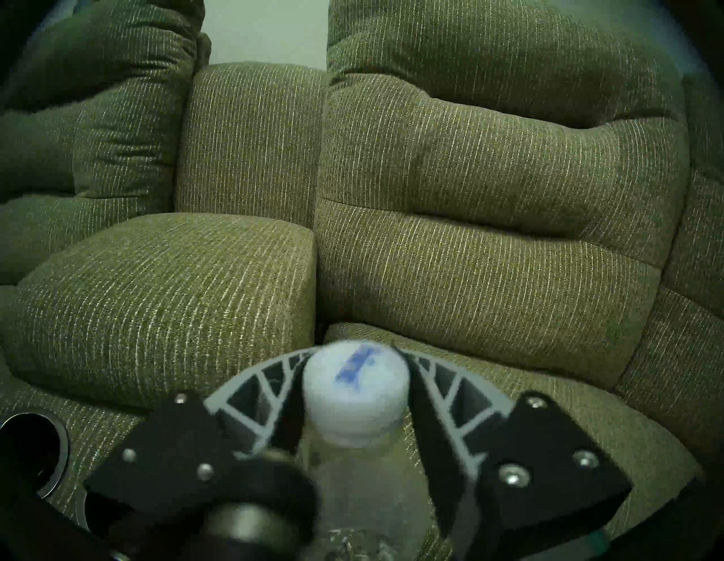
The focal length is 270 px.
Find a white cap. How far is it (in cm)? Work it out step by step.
Position in the image: (355, 384)
Endpoints: (354, 447), (357, 340)
Size in the image = sqrt((357 - 354)**2 + (447 - 340)**2) = 107 px
Actual size ~ 3.6 cm
Depth = focal length * actual size / size in the image = 270 * 3.6 / 107 = 9.1 cm
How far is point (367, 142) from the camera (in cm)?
42.8
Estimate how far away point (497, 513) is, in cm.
4.5
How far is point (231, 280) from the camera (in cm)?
24.0
